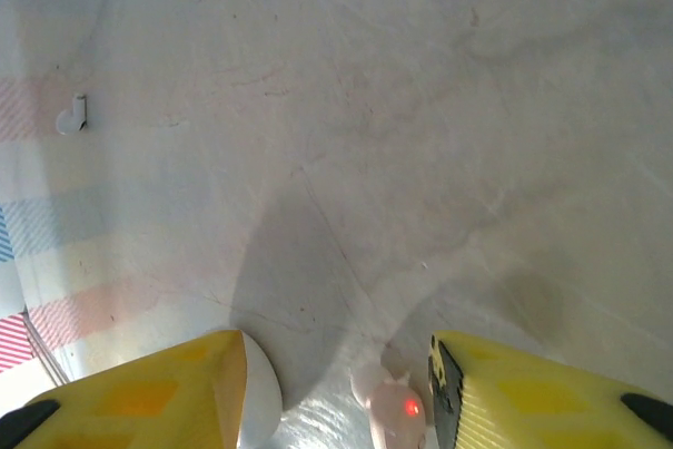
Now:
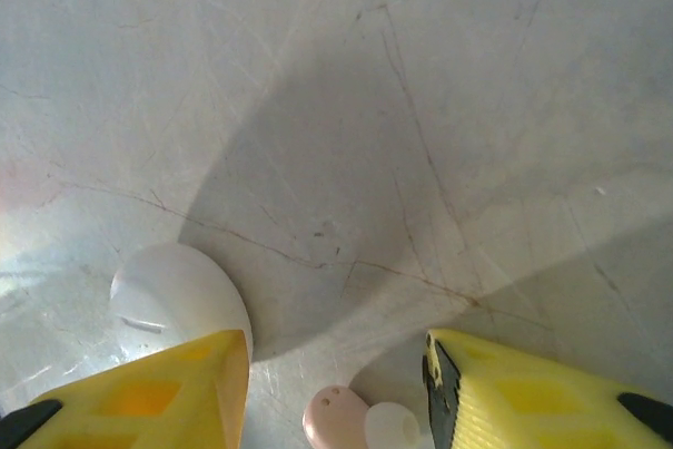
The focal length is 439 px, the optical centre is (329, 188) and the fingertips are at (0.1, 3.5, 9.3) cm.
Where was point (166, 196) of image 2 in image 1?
[218, 293]
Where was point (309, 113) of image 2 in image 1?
[281, 232]
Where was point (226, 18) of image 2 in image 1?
[231, 179]
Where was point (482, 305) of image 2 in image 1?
[392, 346]
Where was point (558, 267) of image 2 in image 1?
[420, 315]
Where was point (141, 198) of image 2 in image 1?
[205, 296]
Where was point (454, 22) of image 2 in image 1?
[334, 175]
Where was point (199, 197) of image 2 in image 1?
[236, 292]
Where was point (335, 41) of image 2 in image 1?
[284, 189]
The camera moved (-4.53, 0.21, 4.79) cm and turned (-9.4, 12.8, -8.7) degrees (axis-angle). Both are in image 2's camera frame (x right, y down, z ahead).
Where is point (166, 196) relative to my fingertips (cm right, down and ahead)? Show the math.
Same point in image 1: (218, 293)
Lens distortion: small
Without the rotation = (218, 293) rotated by (9.4, -12.8, 8.7) degrees = (99, 198)
Disparity in x = 99 - 166 = -67 px
Pixels from centre = 99 - 329 = -230 px
Depth = (focal length * move right - pixels from centre * move ahead) / disparity = (439 * (-4.53) - (-230) * 4.79) / (-67) = (-1988.67 - (-1101.7)) / (-67) = -886.97 / (-67) = 13.2 cm
Right of the camera = (x - centre x) * depth / focal length = (166 - 329) * 13.2 / 439 = -4.9 cm
Down from the camera = (y - centre y) * depth / focal length = (196 - 188) * 13.2 / 439 = 0.2 cm
Offset = (right, down, depth) - fingertips = (-4.9, 0.2, 13.2) - (0.1, 3.5, 9.3) = (-5.0, -3.3, 3.9) cm
Between the fingers? no
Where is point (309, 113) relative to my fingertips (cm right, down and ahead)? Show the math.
Same point in image 1: (281, 232)
Lens distortion: small
Without the rotation = (281, 232) rotated by (9.4, -12.8, 8.7) degrees = (177, 144)
Disparity in x = 177 - 309 = -132 px
Pixels from centre = 177 - 329 = -152 px
Depth = (focal length * move right - pixels from centre * move ahead) / disparity = (439 * (-4.53) - (-152) * 4.79) / (-132) = (-1988.67 - (-728.08)) / (-132) = -1260.59 / (-132) = 9.5 cm
Right of the camera = (x - centre x) * depth / focal length = (309 - 329) * 9.5 / 439 = -0.4 cm
Down from the camera = (y - centre y) * depth / focal length = (113 - 188) * 9.5 / 439 = -1.6 cm
Offset = (right, down, depth) - fingertips = (-0.4, -1.6, 9.5) - (0.1, 3.5, 9.3) = (-0.5, -5.1, 0.2) cm
Between the fingers? no
